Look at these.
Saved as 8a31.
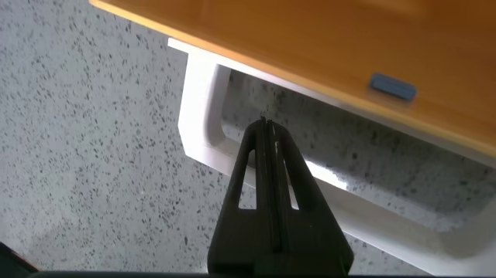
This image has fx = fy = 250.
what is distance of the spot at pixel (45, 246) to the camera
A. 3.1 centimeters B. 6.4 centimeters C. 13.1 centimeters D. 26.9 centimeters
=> D
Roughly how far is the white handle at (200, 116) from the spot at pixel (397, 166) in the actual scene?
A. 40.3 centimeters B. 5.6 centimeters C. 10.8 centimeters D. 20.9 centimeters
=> C
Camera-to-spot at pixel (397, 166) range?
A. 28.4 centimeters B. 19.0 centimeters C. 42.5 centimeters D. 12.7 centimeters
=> D
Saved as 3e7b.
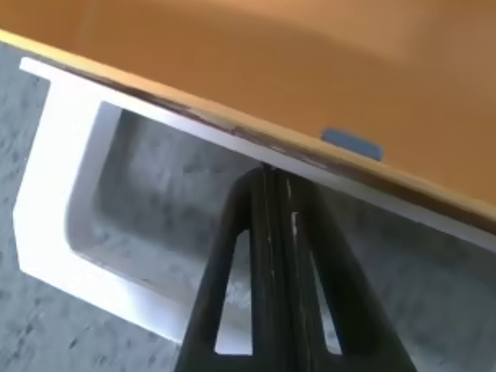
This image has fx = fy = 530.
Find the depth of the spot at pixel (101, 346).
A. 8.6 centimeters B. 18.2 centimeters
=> B
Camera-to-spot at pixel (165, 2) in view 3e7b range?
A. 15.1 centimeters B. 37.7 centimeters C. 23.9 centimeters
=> A
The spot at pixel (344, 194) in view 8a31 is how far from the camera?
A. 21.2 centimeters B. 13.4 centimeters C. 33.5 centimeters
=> B
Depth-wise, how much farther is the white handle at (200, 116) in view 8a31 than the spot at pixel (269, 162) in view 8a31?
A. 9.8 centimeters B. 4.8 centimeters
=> B
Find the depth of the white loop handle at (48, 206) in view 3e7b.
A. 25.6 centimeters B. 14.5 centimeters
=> B
